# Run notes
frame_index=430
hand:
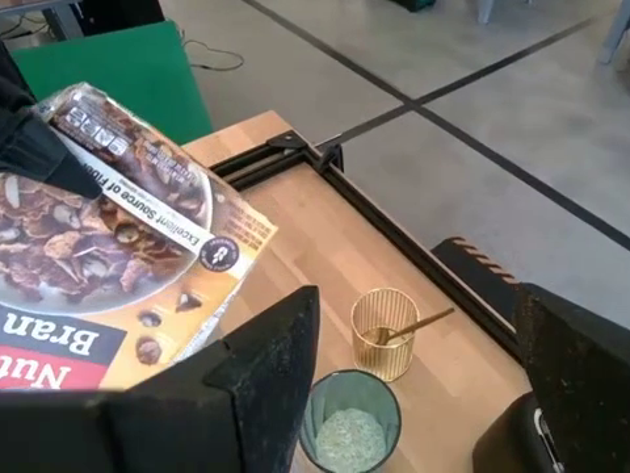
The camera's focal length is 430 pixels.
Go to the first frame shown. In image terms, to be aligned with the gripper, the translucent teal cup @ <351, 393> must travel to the right.
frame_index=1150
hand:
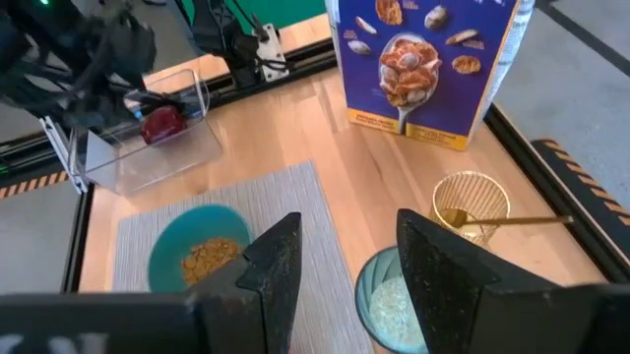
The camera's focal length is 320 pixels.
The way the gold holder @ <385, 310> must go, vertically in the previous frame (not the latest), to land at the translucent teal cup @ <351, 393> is down.
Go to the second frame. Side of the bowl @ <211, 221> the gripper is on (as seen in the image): right
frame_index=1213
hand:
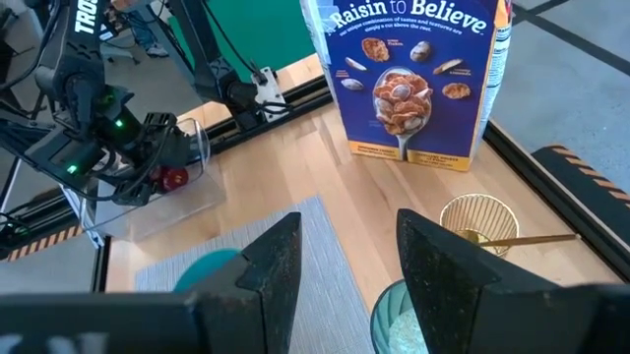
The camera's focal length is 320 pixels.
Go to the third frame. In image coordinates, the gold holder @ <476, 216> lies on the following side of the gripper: right.
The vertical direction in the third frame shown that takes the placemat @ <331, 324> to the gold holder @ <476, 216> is up.
